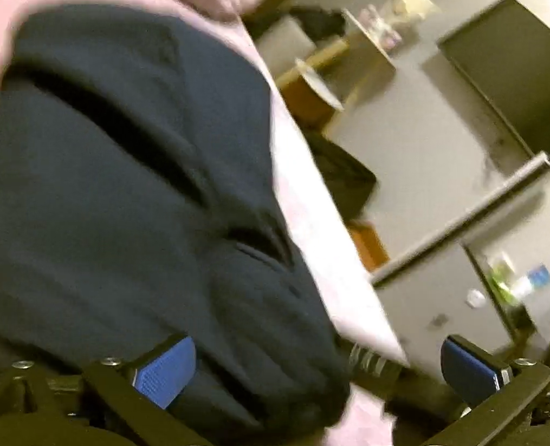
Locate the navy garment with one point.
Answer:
(125, 207)

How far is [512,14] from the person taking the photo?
167.6 cm

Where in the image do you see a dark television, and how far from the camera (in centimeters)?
(531, 83), 155.9 centimeters

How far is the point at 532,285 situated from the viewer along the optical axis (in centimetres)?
123.0

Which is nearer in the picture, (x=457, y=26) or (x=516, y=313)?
(x=516, y=313)

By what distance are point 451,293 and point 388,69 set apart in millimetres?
1432

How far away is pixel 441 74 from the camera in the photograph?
1.966 meters

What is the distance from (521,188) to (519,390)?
1596 millimetres

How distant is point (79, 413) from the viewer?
0.084m

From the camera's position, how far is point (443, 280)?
1.362 metres

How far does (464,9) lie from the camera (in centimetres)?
192.6

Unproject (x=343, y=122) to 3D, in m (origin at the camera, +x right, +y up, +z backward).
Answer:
(0.398, 0.597, -2.327)

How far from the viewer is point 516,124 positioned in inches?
62.00

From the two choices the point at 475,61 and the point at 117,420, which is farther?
the point at 475,61

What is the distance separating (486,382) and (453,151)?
1.982 metres

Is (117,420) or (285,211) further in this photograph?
(285,211)

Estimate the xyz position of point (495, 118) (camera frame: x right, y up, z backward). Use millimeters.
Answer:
(1059, 526, -1722)

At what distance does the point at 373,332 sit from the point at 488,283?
923mm

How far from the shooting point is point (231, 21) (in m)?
0.916
